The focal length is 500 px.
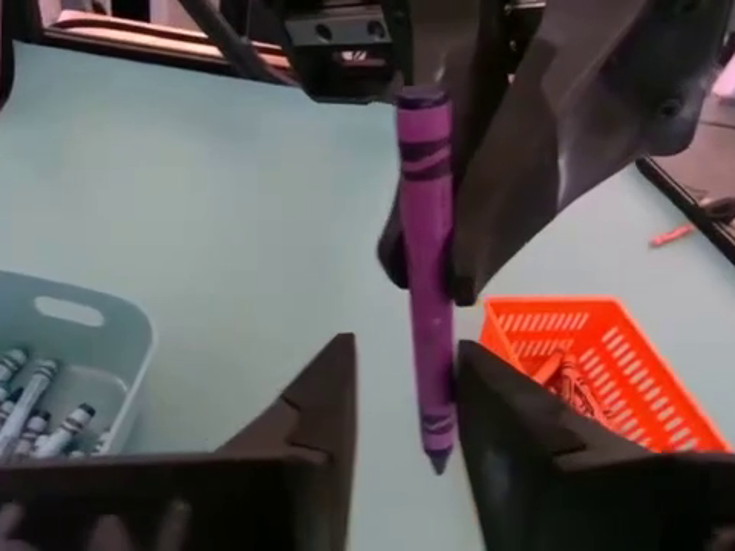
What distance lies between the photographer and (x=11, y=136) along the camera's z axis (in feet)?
1.298

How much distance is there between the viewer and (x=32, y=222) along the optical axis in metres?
0.335

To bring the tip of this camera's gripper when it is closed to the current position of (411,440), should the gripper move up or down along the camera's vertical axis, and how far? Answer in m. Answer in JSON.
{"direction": "down", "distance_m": 0.078}

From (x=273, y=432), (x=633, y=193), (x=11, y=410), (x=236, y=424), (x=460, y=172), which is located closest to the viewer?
(x=273, y=432)

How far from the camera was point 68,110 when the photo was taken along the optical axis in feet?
1.455

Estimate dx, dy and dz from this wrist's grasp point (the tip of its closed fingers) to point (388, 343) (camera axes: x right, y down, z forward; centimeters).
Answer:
(0.5, 2.8, 23.1)

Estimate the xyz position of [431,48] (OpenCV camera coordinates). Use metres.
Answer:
(0.014, -0.051, 0.111)

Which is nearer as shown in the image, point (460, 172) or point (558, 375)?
point (460, 172)

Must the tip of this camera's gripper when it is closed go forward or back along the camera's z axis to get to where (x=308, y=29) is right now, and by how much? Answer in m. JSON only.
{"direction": "forward", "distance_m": 0.054}

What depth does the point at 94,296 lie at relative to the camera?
0.757 ft

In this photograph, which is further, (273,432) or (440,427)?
(440,427)

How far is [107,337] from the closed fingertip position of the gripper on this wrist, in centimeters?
19.4

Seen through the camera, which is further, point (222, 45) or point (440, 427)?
point (222, 45)

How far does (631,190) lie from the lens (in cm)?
63.4

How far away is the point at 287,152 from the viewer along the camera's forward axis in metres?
0.487

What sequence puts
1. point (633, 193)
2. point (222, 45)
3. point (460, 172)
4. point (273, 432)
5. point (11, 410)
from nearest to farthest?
point (273, 432) → point (460, 172) → point (11, 410) → point (222, 45) → point (633, 193)

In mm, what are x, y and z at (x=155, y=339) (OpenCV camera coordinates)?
(-96, 29, 221)

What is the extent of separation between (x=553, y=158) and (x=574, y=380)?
0.290 m

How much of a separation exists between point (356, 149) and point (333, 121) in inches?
2.27

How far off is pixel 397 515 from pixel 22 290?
215 mm

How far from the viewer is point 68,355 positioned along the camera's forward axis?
0.254 metres

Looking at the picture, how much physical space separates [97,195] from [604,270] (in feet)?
1.490

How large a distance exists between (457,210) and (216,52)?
565 millimetres

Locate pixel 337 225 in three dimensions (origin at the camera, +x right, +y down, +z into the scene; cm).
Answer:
(-2.5, -4.2, 42.2)

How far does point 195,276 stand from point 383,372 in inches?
5.68

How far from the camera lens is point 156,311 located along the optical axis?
0.308 meters

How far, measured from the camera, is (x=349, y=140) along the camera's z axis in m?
0.538
